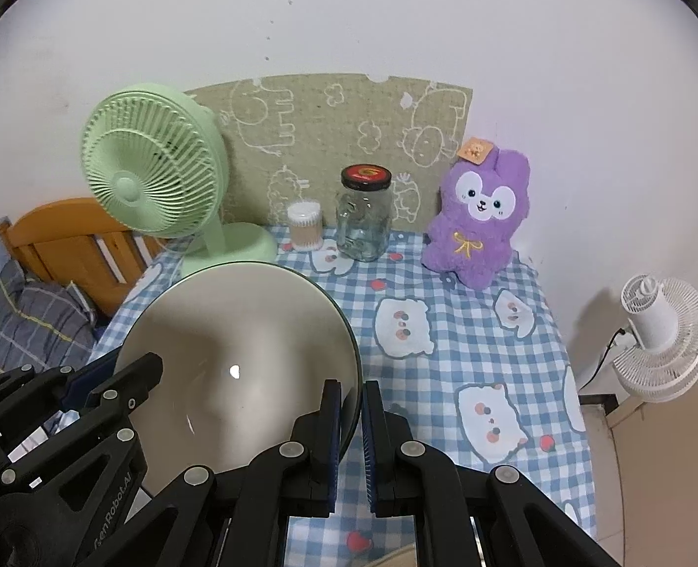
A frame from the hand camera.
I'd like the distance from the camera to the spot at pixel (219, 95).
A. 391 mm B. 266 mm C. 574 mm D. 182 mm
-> A
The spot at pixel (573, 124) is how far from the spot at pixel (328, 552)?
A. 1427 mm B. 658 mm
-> B
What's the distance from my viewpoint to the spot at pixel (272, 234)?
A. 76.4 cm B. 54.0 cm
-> B
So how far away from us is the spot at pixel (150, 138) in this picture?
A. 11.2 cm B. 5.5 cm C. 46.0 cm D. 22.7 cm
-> D
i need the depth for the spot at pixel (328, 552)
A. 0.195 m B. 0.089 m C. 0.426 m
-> A
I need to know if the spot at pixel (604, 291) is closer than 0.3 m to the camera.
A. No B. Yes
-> A
